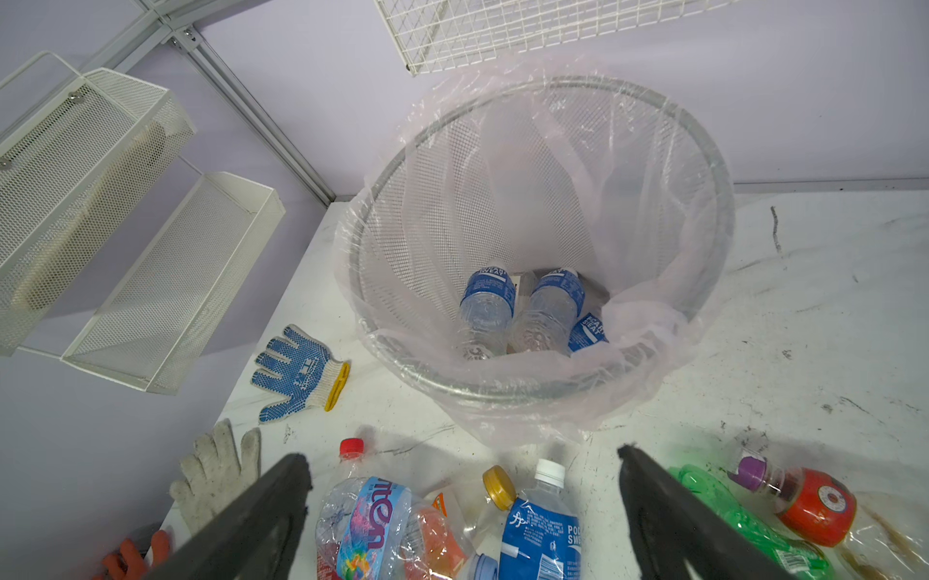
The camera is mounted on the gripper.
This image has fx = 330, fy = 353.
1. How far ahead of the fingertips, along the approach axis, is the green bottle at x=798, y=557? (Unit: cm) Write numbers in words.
seven centimetres
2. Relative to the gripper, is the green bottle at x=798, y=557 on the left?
no
